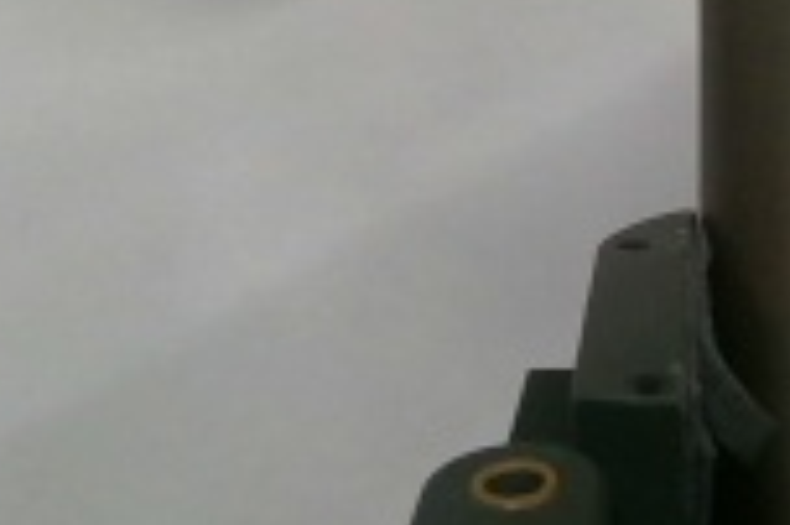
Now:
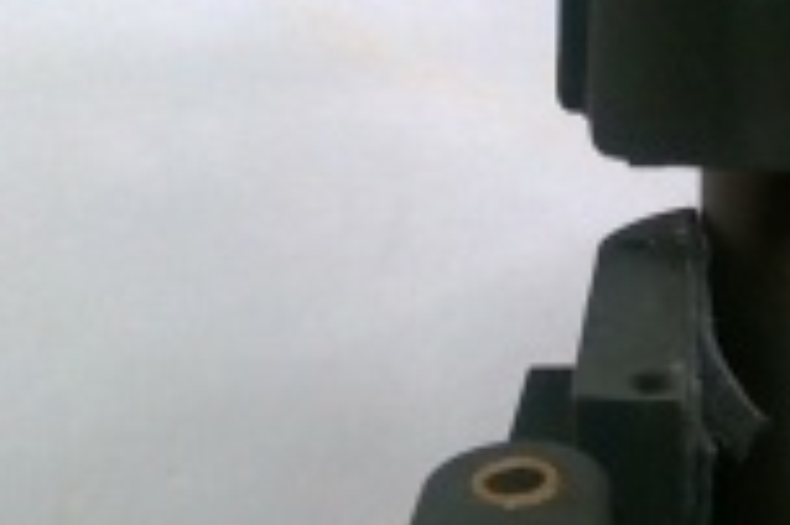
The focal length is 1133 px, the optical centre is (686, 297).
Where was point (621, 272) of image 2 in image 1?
on the gripper
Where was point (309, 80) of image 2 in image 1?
out of view
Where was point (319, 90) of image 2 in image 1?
out of view
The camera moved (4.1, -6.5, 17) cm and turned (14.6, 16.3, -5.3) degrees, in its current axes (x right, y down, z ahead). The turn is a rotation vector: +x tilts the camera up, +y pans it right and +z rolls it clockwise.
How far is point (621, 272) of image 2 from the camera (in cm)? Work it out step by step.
Match in image 1: it moves with the camera, so can't triangulate
Estimated depth ≈ 9.2 cm
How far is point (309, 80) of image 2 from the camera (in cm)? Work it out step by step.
Match in image 1: out of view, so can't triangulate
Estimated depth ≈ 27.1 cm
